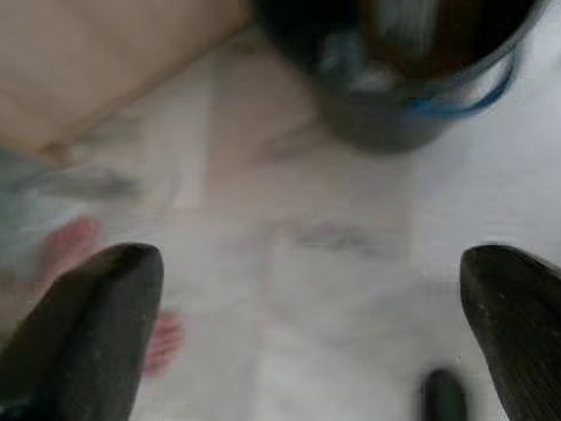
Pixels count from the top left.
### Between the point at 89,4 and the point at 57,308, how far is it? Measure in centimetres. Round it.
54 cm

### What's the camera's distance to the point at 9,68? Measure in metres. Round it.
0.54 m

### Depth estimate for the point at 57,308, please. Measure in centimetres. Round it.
7 cm

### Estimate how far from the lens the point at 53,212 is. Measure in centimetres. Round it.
81 cm

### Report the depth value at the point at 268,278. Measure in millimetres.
684 mm

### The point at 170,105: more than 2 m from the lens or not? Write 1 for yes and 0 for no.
0

